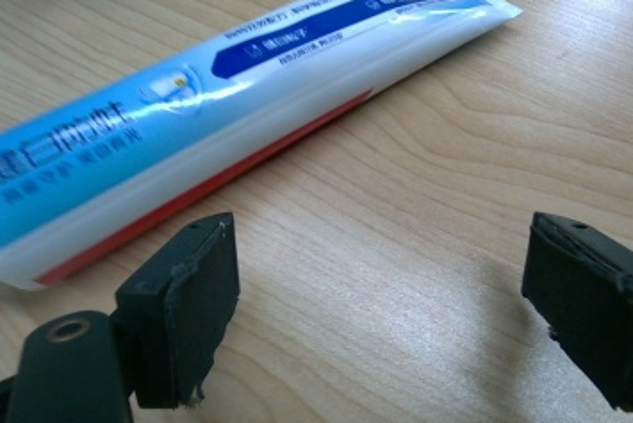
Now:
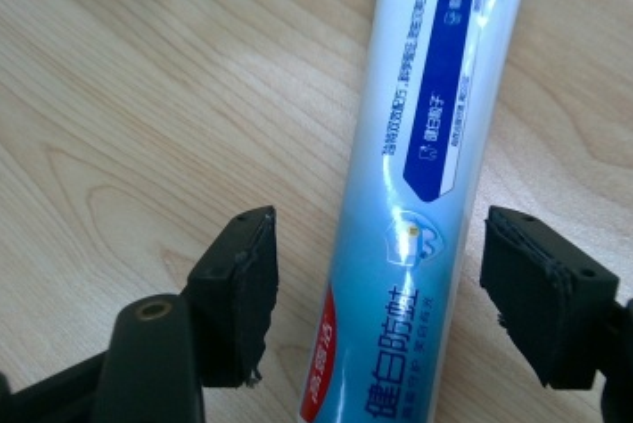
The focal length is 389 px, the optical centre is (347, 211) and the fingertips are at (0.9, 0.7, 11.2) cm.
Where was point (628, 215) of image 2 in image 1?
[509, 150]
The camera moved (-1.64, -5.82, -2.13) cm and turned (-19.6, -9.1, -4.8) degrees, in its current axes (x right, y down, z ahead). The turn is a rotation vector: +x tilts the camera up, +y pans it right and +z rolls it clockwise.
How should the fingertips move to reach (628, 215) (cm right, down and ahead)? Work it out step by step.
Same point in image 1: (509, 150)
Lens distortion: small
Without the rotation = (509, 150) rotated by (19.6, 9.1, 4.8) degrees = (626, 7)
Shift in y = 7 - 215 = -208 px
Pixels from centre = 7 - 211 = -204 px
Depth = (focal length · move down - pixels from centre · move ahead) / shift = (389 · (-5.82) - (-204) · (-2.13)) / (-208) = (-2263.98 - 434.52) / (-208) = -2698.5 / (-208) = 13.0 cm
Right of the camera = (x - centre x) · depth / focal length = (628 - 347) · 13.0 / 389 = 9.4 cm
Down from the camera = (y - centre y) · depth / focal length = (215 - 211) · 13.0 / 389 = 0.1 cm
Offset = (right, down, depth) - fingertips = (9.4, 0.1, 13.0) - (0.9, 0.7, 11.2) = (8.5, -0.6, 1.8) cm
Between the fingers? no
